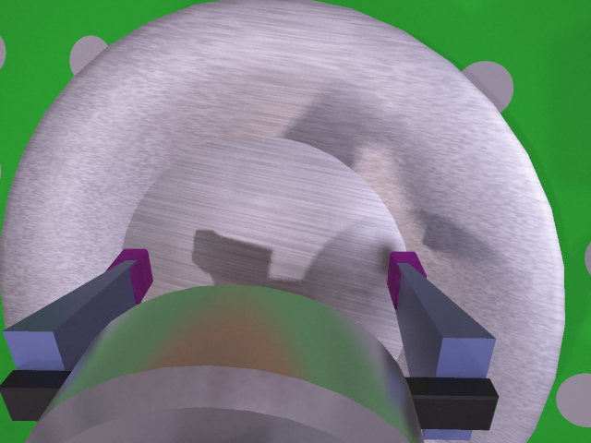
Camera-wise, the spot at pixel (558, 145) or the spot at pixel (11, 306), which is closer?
The spot at pixel (558, 145) is closer.
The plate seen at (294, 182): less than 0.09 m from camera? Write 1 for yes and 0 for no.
0
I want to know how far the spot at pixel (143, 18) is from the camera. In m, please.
It's 0.178 m away.
